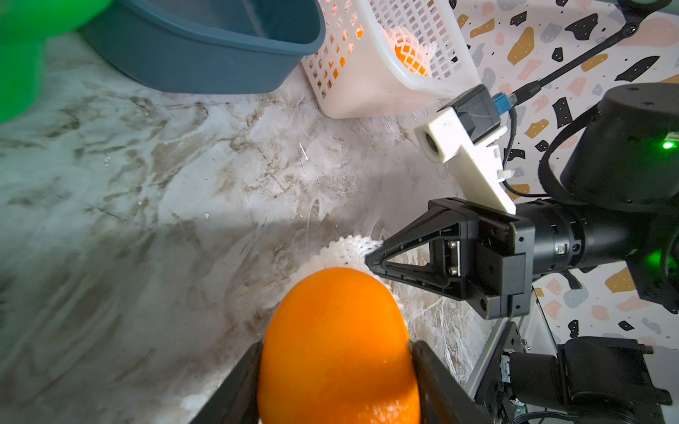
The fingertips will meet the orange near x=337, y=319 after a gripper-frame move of 0.1 cm to the right, 2.1 cm up and 0.2 cm back.
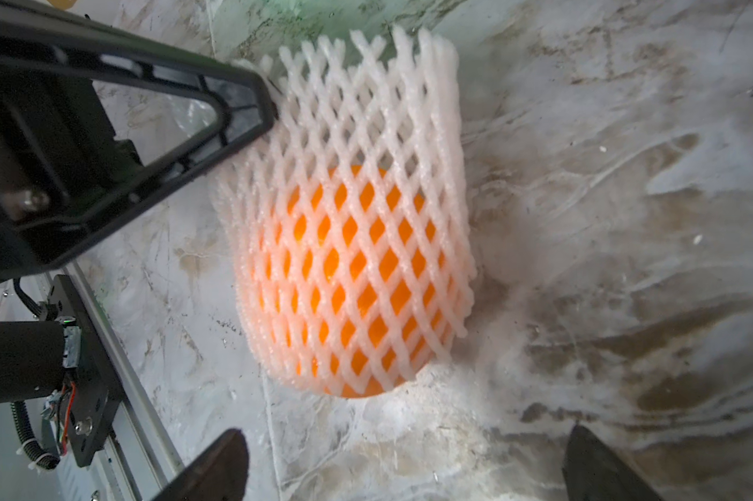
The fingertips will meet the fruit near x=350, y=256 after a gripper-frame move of 1.8 cm to the left, 3.5 cm up and 3.4 cm forward.
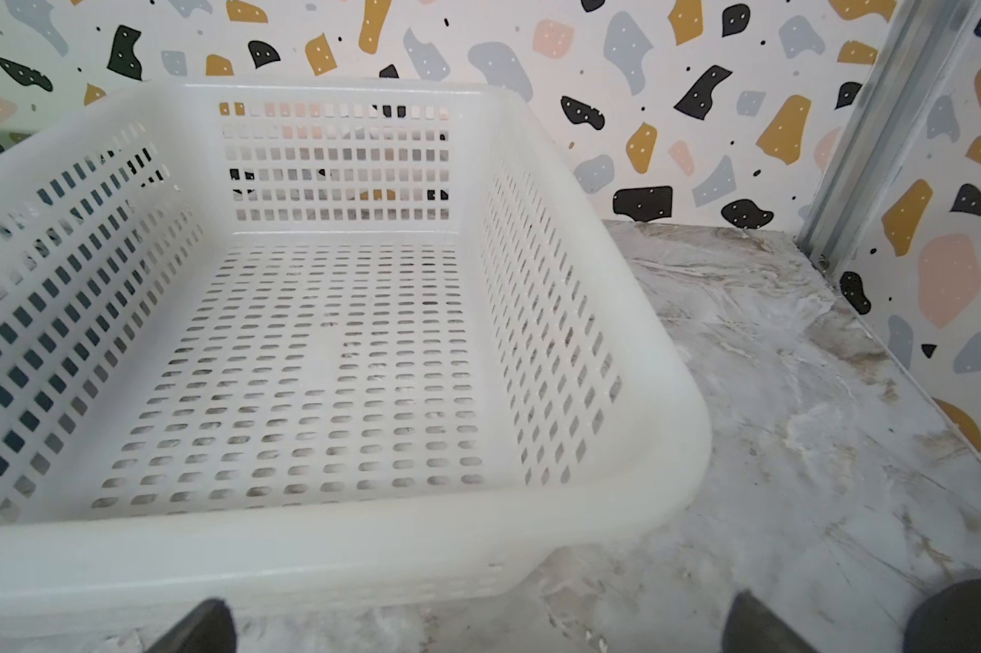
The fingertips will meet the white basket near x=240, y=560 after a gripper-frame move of 4.9 cm to the left, 0.5 cm up and 0.9 cm forward.
